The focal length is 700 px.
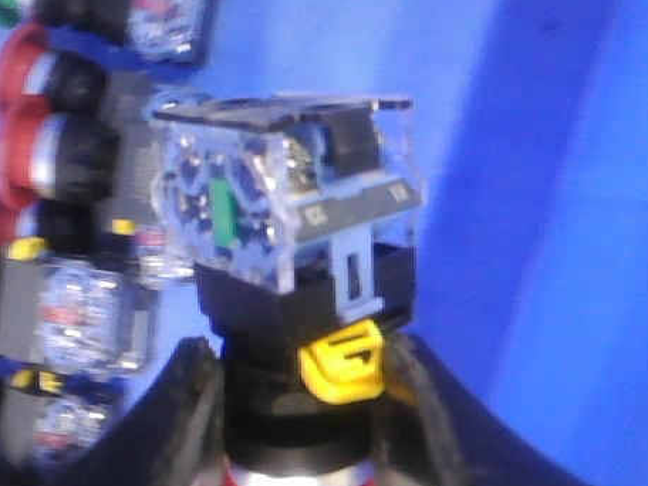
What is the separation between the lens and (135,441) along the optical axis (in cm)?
8.3

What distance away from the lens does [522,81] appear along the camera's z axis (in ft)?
0.85

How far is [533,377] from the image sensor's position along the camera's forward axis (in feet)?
0.80

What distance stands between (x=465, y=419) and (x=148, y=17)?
0.20 meters

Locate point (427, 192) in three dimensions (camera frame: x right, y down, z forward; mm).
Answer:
(40, -19, 270)

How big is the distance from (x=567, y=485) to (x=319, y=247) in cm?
4.4

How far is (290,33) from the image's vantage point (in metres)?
0.27

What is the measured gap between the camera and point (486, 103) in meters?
0.26

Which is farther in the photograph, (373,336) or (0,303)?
(0,303)

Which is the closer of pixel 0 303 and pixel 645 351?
pixel 645 351

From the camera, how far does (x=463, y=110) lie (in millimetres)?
264

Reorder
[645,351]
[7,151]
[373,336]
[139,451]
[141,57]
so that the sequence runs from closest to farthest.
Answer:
[139,451]
[373,336]
[645,351]
[7,151]
[141,57]

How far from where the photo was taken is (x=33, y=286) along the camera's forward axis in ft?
0.72

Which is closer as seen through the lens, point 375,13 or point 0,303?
point 0,303

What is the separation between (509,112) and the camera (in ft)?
0.86

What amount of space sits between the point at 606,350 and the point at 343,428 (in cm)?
11.4

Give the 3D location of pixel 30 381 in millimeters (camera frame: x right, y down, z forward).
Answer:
(-109, 51, 257)

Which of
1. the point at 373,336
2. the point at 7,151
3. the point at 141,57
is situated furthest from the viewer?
the point at 141,57

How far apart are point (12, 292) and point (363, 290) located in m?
0.15

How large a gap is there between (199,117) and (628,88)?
17.6cm

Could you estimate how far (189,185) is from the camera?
0.11 meters

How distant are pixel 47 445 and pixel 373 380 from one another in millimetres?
187

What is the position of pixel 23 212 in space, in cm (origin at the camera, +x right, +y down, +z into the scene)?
(-10.5, -1.1, 24.1)
